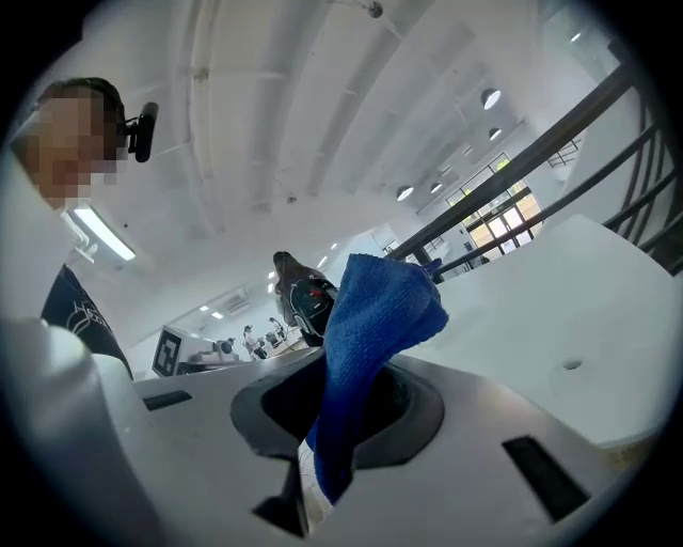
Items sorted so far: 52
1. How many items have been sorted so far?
52 items
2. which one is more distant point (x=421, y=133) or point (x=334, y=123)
point (x=421, y=133)
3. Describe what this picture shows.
A wide-angle view from a gripper shows a blue cloth in front of a dark opening in a pale surface, with a person at the left and a bright room with a white ceiling behind.
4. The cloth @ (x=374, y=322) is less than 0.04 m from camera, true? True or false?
false
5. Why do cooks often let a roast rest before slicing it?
Resting helps the meat keep more of its juices when it is cut.
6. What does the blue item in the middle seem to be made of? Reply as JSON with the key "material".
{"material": "fabric"}
